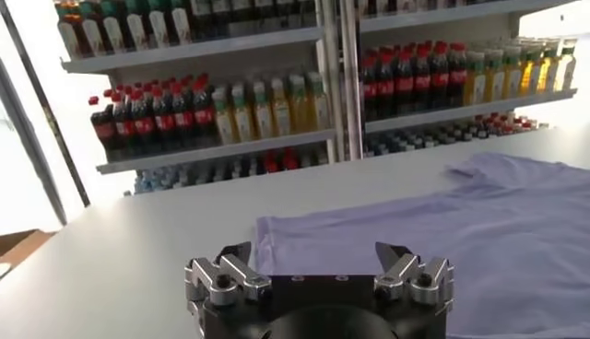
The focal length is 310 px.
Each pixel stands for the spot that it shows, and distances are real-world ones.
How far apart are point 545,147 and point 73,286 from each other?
2.661 ft

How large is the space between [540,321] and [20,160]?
2.330 meters

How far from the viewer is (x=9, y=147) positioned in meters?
1.708

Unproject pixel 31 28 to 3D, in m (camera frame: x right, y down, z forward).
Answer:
(-1.294, -0.719, 1.485)

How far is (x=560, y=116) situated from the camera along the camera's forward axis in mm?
1590

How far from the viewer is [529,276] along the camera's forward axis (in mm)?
305

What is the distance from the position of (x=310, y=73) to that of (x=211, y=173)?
587 mm

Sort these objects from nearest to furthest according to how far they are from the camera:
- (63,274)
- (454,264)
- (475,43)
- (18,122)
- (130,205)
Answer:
(454,264) < (63,274) < (130,205) < (475,43) < (18,122)

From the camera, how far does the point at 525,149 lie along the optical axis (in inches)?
22.95

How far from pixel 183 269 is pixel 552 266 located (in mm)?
419

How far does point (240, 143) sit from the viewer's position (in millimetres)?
1137

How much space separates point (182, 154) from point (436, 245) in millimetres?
962

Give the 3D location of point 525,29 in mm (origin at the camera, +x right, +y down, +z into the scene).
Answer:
(1092, -687, 1424)

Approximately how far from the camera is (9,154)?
1.721m

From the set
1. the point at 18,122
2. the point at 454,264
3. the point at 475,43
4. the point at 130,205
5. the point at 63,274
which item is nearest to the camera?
the point at 454,264

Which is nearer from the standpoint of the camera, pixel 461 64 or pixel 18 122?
pixel 461 64

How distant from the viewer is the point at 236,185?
59.8 cm

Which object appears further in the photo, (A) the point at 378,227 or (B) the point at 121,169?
(B) the point at 121,169

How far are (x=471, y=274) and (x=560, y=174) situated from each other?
1.005 feet

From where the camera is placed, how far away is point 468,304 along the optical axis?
0.284 meters

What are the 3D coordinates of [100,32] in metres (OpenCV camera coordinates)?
(-0.646, -0.472, 1.003)

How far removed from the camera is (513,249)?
33.9 cm

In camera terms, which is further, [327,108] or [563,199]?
[327,108]
